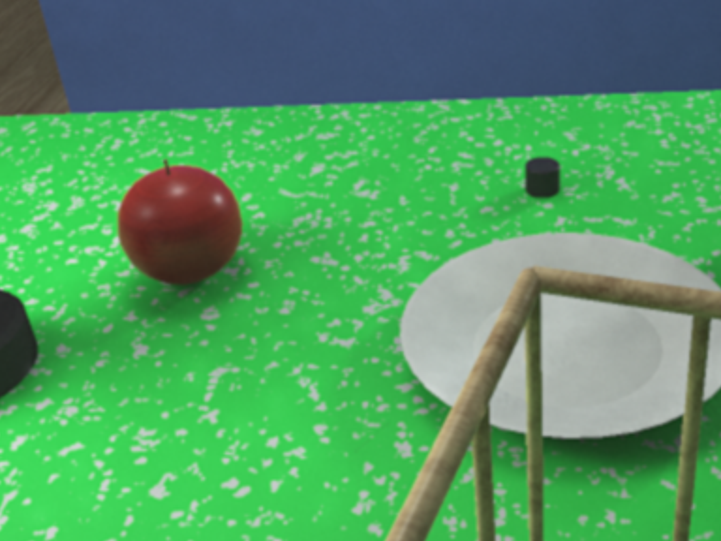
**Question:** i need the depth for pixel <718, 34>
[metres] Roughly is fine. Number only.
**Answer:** 1.12

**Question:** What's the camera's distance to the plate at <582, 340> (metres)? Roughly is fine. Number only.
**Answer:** 0.56

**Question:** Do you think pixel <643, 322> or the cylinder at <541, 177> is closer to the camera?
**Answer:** pixel <643, 322>

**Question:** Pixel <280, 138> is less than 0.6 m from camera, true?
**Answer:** No

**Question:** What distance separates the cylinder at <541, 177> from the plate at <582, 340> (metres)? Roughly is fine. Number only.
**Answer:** 0.17

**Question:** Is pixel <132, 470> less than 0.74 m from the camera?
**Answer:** Yes

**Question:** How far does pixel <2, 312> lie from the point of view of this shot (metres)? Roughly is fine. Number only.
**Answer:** 0.59

